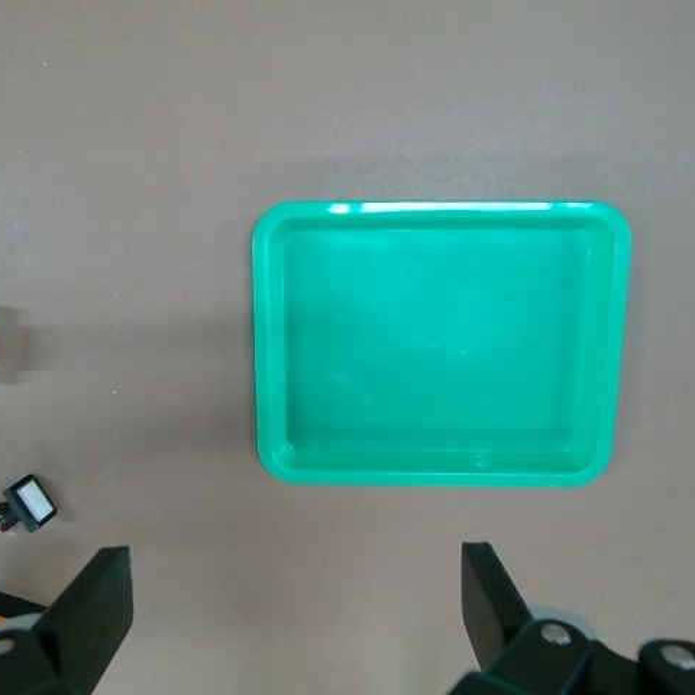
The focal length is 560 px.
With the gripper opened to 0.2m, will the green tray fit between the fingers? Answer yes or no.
no
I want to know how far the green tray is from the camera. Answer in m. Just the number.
0.535
